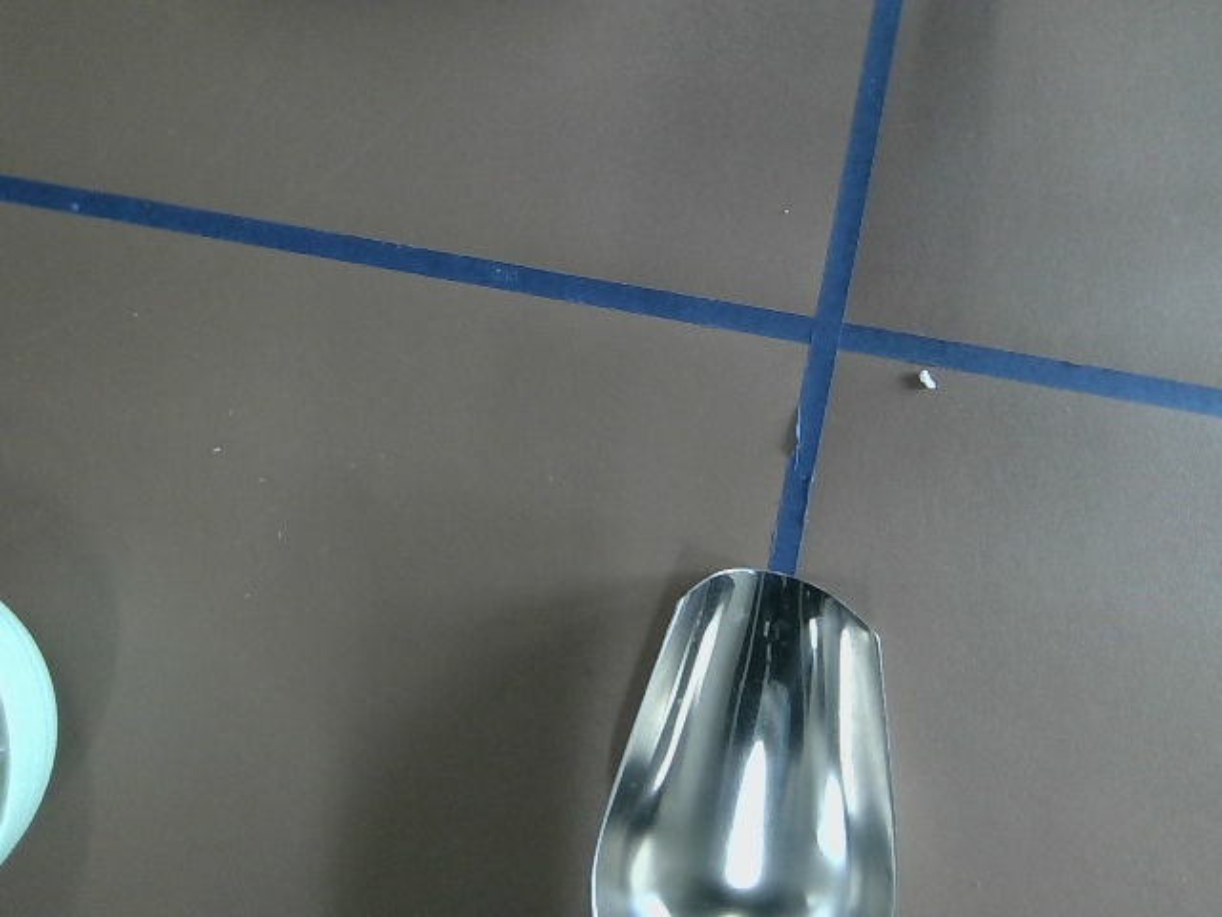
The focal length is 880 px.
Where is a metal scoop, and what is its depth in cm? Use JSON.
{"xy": [749, 810], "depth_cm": 29.1}
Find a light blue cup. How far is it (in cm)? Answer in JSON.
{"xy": [27, 696], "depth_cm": 29.9}
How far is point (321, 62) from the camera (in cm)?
33.3
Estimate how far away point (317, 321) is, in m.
0.331
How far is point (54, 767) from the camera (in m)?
0.333
